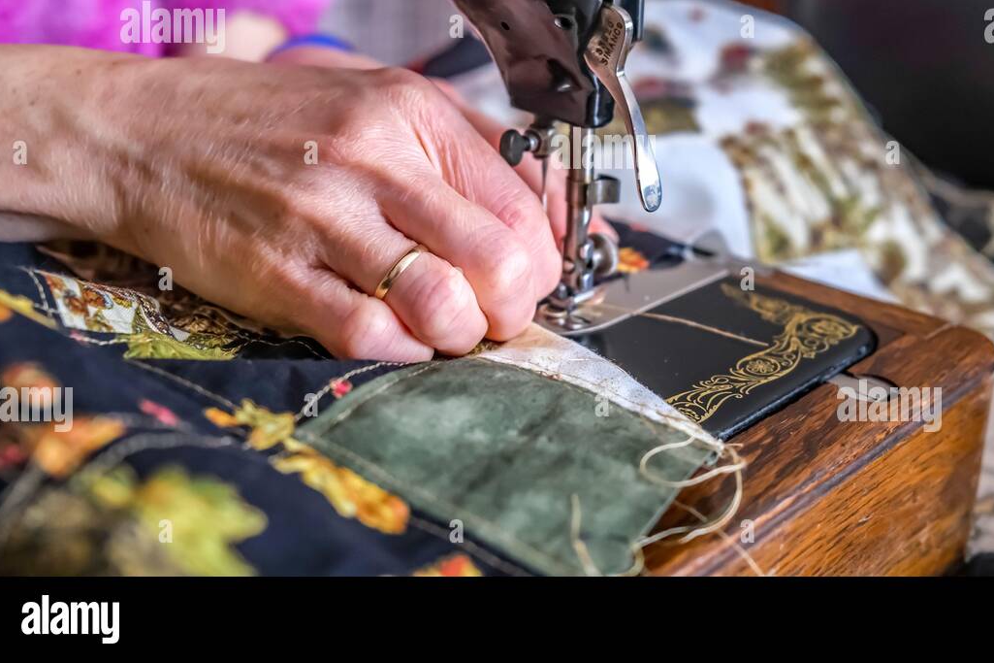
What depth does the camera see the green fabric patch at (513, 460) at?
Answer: 0.427 m.
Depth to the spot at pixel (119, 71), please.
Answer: 0.491 m.
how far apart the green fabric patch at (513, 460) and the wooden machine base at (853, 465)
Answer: 0.092 m.
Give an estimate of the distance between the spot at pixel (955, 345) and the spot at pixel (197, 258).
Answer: 0.217 m.
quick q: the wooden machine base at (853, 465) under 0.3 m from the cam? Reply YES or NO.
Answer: NO.
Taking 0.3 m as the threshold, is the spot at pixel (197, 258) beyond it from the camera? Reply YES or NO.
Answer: YES.
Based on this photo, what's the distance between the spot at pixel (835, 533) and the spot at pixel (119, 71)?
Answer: 0.227 m.
